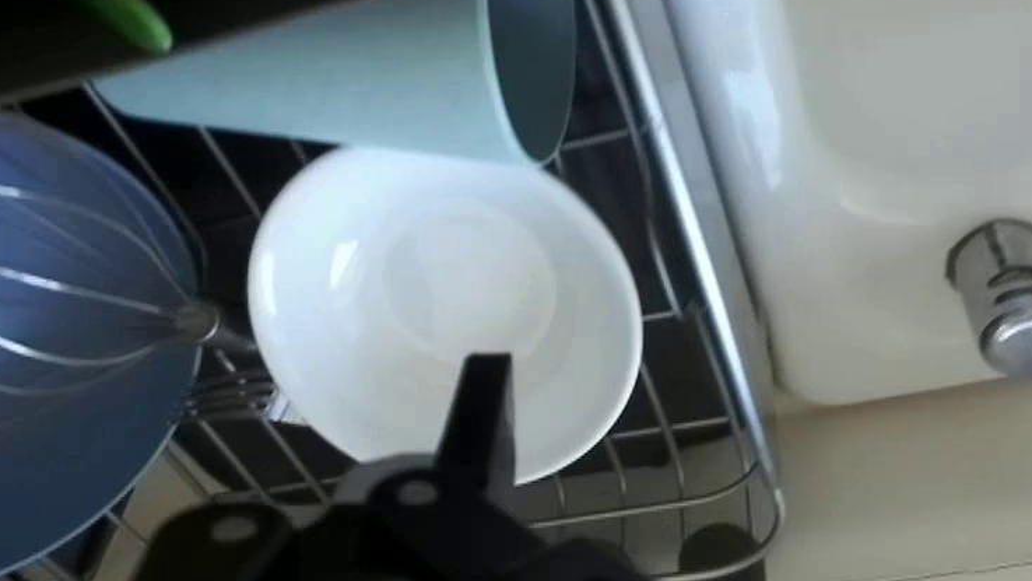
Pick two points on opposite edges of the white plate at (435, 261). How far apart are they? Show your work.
Physical span ≈ 13.8 cm
Opposite edges: (247, 290), (641, 339)
Span in the image = √((641 − 247)² + (339 − 290)²) = 397 px
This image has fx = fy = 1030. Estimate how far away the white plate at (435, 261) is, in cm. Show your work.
Depth = focal length × physical span ÷ span in the image = 1030 × 13.8 ÷ 397 = 35.8 cm
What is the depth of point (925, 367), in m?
0.502
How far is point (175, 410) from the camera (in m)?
0.387
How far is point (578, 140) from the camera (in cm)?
39.1
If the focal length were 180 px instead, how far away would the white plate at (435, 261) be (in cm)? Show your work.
Depth = focal length × physical span ÷ span in the image = 180 × 13.8 ÷ 397 = 6.3 cm
